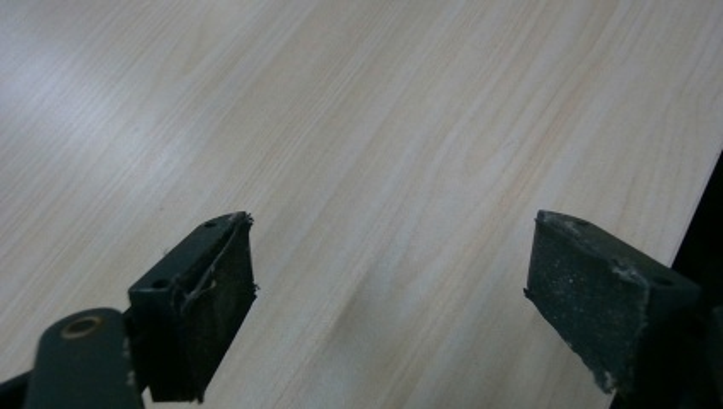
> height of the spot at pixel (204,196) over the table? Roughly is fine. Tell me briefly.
Measured up from the table, the spot at pixel (204,196) is at 0 centimeters.
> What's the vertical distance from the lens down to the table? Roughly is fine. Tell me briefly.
The camera is 12 centimeters above the table.
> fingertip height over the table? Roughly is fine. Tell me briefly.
The tool tip's height over the table is 2 centimeters.
